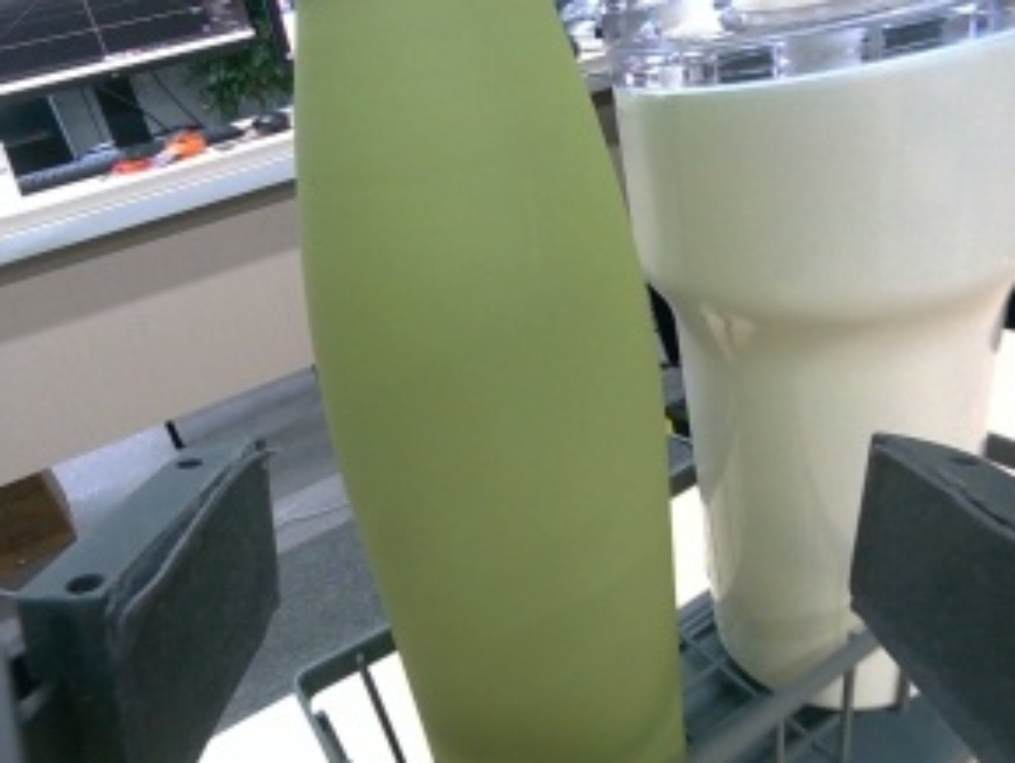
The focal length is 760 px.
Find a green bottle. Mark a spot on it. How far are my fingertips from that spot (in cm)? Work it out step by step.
Where the fingertips would meet: pixel (568, 470), depth ~ 11.4 cm
Green bottle: pixel (488, 439), depth ~ 12.3 cm
Forward = object depth - fingertip depth = 12.3 - 11.4 = 0.9 cm
Right of the fingertips ~ -1.2 cm
Down from the fingertips ~ -0.4 cm
Total distance = sqrt(forward**2 + right**2 + down**2) = sqrt(0.9**2 + (-1.2)**2 + (-0.4)**2) = 1.6 cm
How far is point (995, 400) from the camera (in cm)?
44.9
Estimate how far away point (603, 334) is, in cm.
12.5
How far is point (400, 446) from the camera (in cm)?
12.6
